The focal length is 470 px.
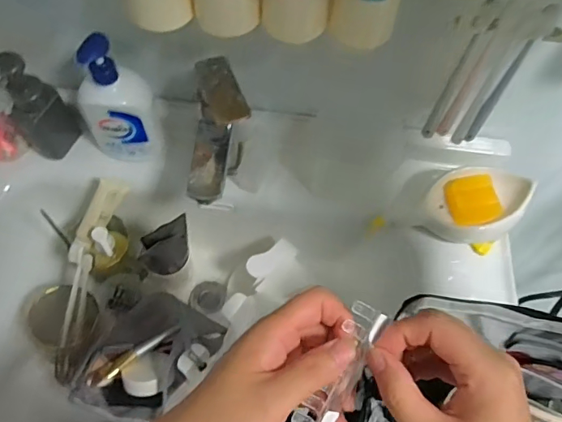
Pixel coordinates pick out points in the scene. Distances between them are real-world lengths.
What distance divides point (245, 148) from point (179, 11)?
0.797 feet

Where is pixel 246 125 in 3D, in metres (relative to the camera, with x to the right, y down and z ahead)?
(-0.048, -0.120, 0.662)

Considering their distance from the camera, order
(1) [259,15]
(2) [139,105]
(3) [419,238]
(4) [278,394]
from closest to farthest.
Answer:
(4) [278,394] → (1) [259,15] → (2) [139,105] → (3) [419,238]

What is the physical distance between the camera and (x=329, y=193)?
657mm

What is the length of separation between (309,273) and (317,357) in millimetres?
434

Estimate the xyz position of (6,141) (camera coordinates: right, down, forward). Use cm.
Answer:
(-36.2, -9.2, 62.4)

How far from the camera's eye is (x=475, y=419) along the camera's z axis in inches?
8.85

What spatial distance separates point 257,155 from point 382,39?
0.859 feet

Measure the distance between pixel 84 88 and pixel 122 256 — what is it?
0.228m

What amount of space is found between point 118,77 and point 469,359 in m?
0.483

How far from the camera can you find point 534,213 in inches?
35.67

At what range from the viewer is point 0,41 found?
0.522 metres

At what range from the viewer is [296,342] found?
0.880 ft

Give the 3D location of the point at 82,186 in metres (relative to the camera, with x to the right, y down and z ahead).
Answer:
(-0.283, -0.035, 0.673)

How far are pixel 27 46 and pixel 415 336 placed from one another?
0.537 meters

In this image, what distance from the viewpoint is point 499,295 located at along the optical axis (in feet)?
1.980

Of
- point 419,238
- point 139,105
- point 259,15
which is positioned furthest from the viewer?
point 419,238

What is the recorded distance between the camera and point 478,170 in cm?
60.5

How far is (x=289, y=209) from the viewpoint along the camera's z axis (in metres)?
0.665

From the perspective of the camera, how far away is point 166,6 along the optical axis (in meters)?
0.445

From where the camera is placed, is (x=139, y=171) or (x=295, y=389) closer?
(x=295, y=389)

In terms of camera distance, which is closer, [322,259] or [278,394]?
[278,394]

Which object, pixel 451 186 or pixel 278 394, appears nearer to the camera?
pixel 278 394
